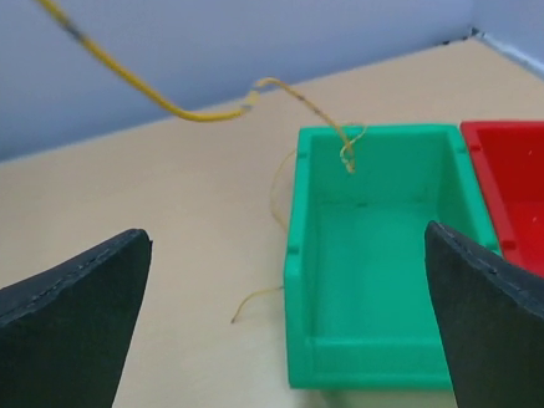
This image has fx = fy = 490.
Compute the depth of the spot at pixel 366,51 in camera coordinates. 64.2 centimeters
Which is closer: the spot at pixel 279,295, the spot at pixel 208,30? the spot at pixel 279,295
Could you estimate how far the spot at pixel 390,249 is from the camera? 37.2 centimeters
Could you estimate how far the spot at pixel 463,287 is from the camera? 11.2 centimeters
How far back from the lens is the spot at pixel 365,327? 32.7 centimeters
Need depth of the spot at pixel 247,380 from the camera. 31.6 centimeters
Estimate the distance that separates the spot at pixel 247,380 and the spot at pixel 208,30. 40.0 centimeters
